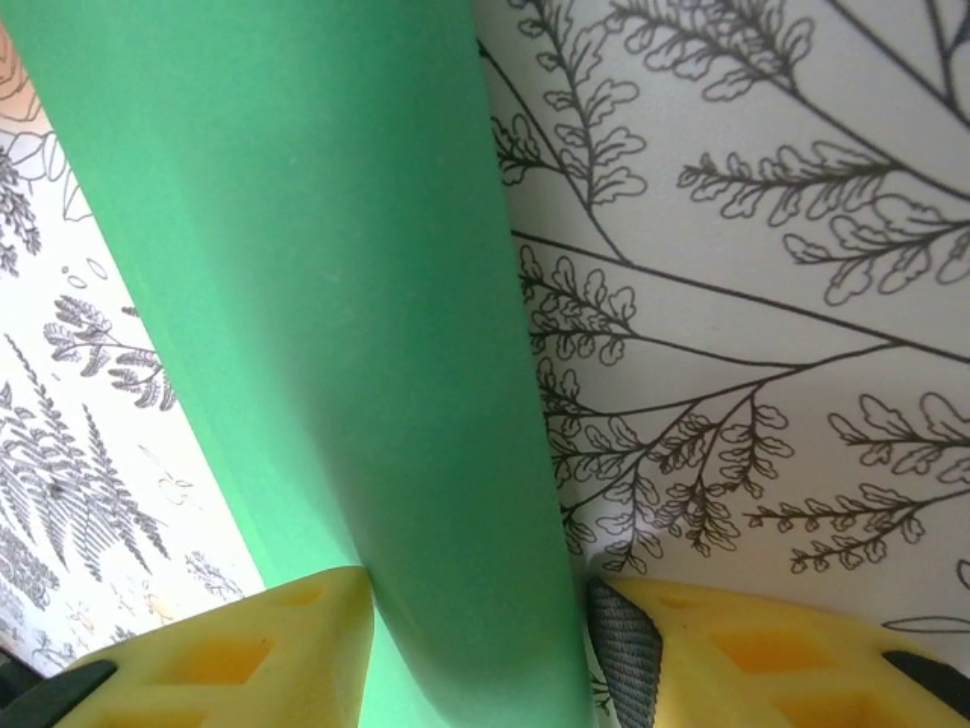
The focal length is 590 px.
**What left-right shift would put the TCP in line with the green sheet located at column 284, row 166, in inches? Number only. Positive means left.**
0.9

**Give me the depth of the green sheet. Measure in inches. Number only.**
2.4

